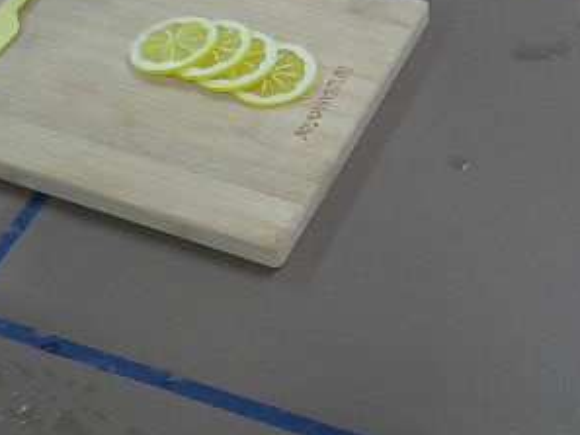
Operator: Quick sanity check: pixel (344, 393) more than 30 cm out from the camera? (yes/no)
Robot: yes
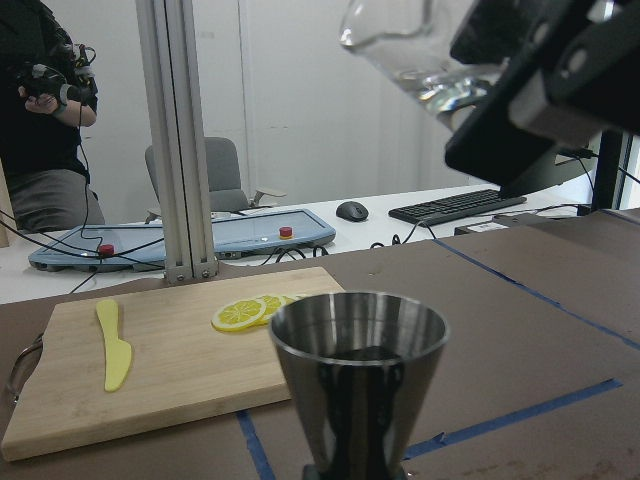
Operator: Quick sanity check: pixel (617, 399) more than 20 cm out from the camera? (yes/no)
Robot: yes
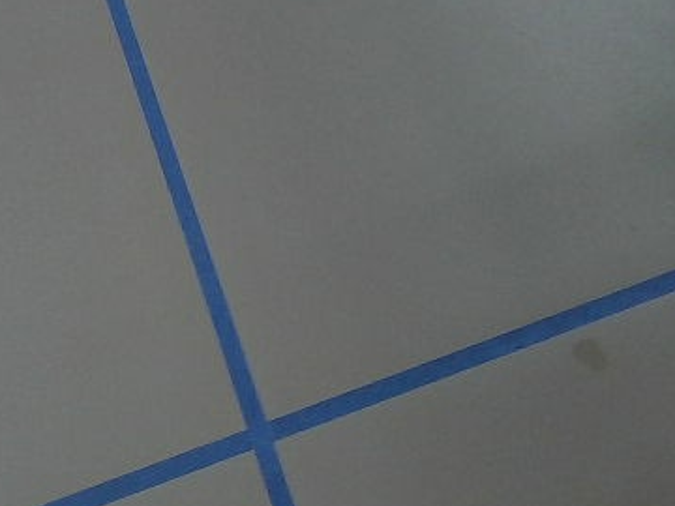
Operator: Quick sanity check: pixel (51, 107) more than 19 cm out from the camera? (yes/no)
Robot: yes
